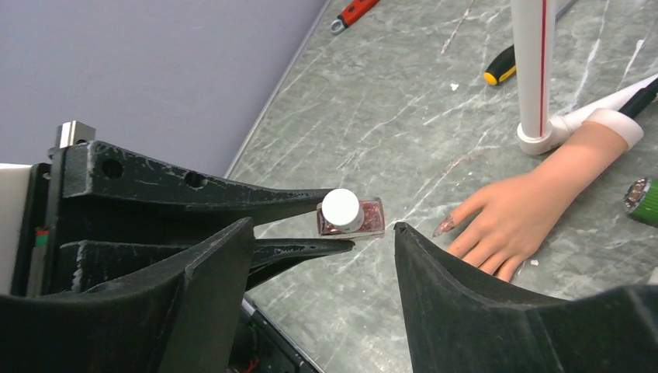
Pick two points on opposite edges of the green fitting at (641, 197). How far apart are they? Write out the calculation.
Real size ~ 4.0 cm
Edge pixels: (641, 179), (641, 221)
Apparent size = 221 - 179 = 42 px
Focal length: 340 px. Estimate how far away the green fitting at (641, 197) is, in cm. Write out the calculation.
Distance from the camera = focal length * real size / apparent size = 340 * 4.0 / 42 = 32.4 cm
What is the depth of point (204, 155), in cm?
67.0
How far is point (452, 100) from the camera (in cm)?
47.9
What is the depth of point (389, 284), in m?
0.441
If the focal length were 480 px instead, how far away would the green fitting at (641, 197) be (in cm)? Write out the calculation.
Distance from the camera = focal length * real size / apparent size = 480 * 4.0 / 42 = 45.7 cm
